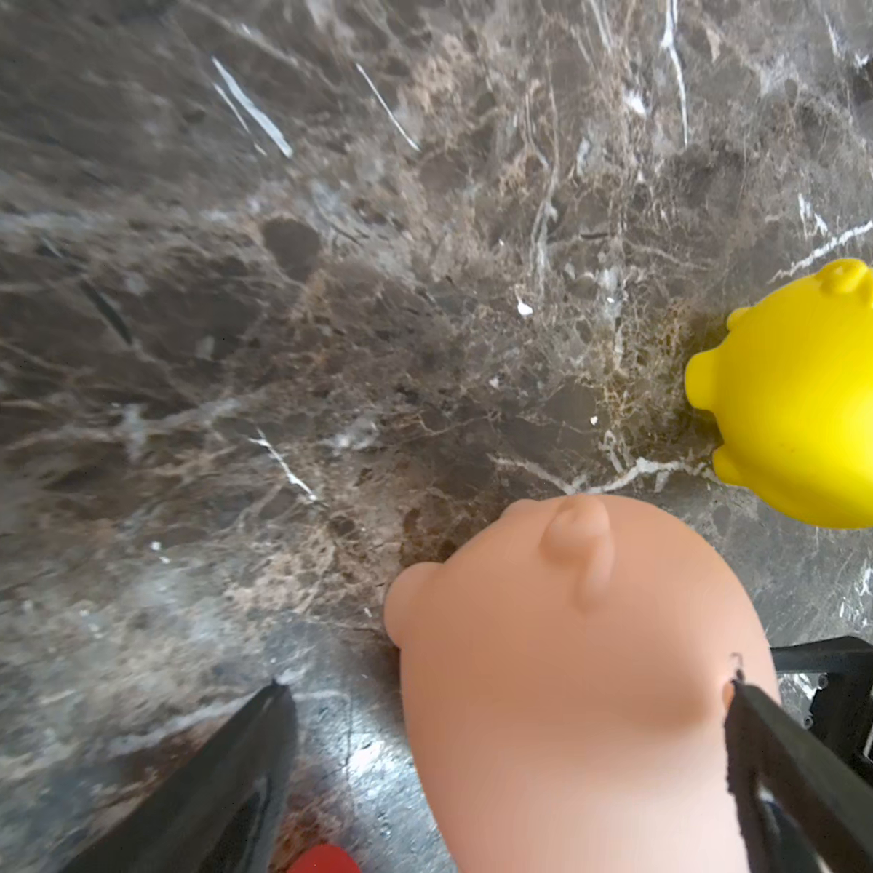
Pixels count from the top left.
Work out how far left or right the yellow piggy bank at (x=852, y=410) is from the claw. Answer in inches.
right by 5.5
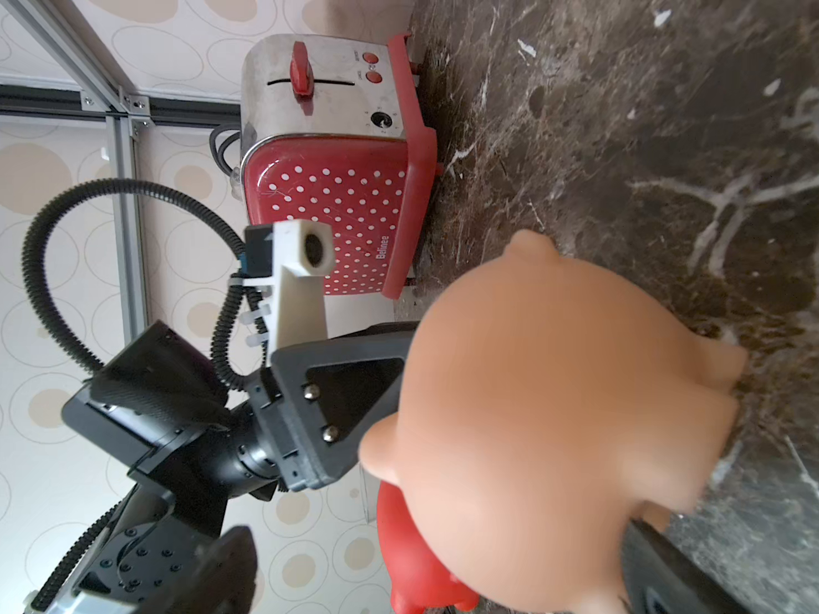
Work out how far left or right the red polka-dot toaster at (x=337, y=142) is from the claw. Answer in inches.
left by 3.7
